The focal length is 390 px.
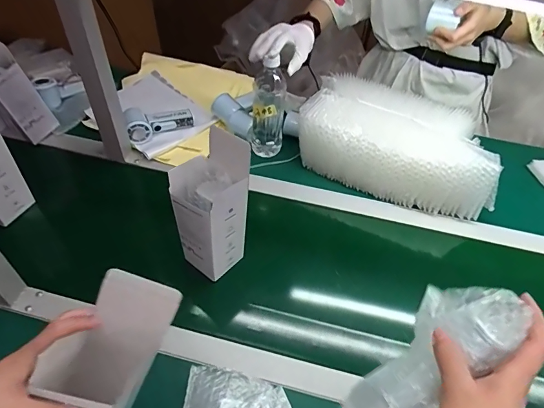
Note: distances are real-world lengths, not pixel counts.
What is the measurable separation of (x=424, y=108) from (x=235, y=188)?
0.473m

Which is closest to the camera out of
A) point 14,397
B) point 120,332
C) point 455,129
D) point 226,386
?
point 14,397

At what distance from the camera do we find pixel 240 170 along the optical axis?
53.0 cm

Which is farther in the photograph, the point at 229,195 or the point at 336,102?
the point at 336,102

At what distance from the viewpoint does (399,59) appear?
3.018ft

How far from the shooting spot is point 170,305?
1.197 feet

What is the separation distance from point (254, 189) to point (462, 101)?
0.567 metres

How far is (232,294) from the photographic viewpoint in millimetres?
1096

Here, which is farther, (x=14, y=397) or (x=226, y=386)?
(x=226, y=386)

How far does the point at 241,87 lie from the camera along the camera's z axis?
1.019 metres

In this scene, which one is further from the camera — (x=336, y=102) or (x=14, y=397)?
(x=336, y=102)

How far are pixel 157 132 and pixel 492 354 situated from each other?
745mm

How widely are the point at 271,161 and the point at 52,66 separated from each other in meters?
0.649

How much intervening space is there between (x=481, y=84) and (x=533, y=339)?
812 mm

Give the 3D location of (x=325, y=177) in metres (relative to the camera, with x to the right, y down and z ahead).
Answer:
(0.110, -0.055, 0.810)

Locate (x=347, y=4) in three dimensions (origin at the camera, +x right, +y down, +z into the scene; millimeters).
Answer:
(168, -447, 878)

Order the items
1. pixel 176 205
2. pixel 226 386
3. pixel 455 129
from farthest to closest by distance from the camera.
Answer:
pixel 455 129
pixel 176 205
pixel 226 386

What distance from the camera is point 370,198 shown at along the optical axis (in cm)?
78.7

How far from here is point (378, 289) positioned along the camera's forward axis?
1076mm

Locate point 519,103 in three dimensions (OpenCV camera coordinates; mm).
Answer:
(924, -375, 1466)

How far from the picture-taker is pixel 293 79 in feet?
5.106

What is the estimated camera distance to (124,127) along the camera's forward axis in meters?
0.811

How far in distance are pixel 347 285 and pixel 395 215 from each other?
0.375 meters
